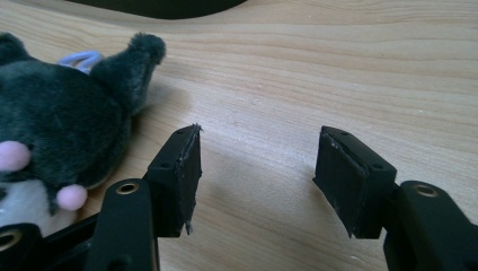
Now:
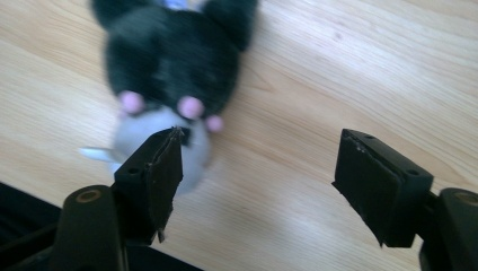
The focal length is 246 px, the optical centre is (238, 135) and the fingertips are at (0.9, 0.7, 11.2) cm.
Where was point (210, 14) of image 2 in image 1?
[94, 74]
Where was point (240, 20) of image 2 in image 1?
[123, 75]
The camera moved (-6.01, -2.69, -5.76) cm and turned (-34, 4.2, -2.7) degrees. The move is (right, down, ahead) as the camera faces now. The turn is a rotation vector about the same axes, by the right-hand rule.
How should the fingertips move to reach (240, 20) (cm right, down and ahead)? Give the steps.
Match in image 1: (123, 75)
Lens distortion: small
Without the rotation = (123, 75) rotated by (34, -4.2, 2.7) degrees = (47, -157)
Parallax in x = 47 - 240 = -193 px
Pixels from centre = 47 - 238 = -191 px
Depth = (focal length × move right - pixels from centre × move ahead) / parallax = (246 × (-6.01) - (-191) × (-5.76)) / (-193) = (-1478.46 - 1100.16) / (-193) = -2578.62 / (-193) = 13.4 cm
Right of the camera = (x - centre x) × depth / focal length = (240 - 238) × 13.4 / 246 = 0.1 cm
Down from the camera = (y - centre y) × depth / focal length = (20 - 135) × 13.4 / 246 = -6.3 cm
Offset = (right, down, depth) - fingertips = (0.1, -6.3, 13.4) - (0.9, 0.7, 11.2) = (-0.8, -7.0, 2.2) cm
Would the fingertips close on that exact spot? no
